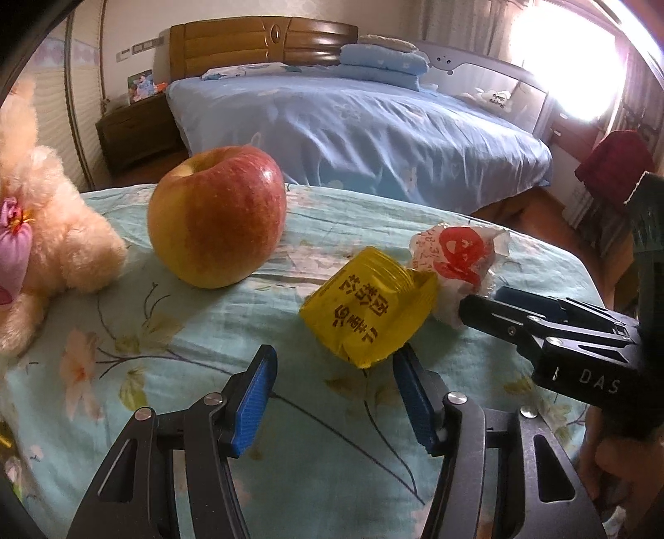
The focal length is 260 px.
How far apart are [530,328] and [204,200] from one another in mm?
152

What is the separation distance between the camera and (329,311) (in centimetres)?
10.0

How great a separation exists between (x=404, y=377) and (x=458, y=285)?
50 millimetres

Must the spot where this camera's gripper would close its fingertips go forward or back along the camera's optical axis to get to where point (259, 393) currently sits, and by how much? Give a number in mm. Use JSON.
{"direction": "back", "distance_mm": 41}

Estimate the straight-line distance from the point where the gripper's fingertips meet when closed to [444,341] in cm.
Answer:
6.1

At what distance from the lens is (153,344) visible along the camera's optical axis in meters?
0.111

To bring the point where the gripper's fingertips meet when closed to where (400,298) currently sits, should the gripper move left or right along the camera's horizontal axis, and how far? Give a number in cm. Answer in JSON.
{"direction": "right", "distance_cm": 2.5}

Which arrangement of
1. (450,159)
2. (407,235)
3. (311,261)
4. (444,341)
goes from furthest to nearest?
(450,159) → (407,235) → (311,261) → (444,341)

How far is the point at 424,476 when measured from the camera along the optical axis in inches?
3.41

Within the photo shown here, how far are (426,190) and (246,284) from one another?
312 mm

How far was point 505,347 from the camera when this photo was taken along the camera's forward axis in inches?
5.23

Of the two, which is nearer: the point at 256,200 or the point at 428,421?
the point at 428,421

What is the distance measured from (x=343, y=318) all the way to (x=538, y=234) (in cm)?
157.3

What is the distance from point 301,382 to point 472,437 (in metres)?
0.079

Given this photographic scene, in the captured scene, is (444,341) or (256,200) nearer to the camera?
(256,200)

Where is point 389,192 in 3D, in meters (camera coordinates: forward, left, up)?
(0.297, -0.065, 0.114)

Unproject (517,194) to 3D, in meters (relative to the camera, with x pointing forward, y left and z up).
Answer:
(0.780, -0.711, 0.357)

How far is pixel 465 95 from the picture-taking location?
121.4cm

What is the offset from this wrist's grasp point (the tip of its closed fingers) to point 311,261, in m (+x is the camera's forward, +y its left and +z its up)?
(0.028, 0.015, 0.050)

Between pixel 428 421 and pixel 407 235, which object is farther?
pixel 407 235

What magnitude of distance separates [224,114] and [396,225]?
11.29 inches

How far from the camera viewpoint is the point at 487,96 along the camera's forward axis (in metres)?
1.089

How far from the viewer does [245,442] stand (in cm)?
6.8

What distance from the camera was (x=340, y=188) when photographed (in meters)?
0.256

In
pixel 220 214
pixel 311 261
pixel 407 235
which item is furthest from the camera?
pixel 407 235

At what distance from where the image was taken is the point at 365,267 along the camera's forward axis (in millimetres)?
102

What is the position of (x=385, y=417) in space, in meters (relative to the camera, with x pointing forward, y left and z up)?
(0.105, -0.022, -0.061)
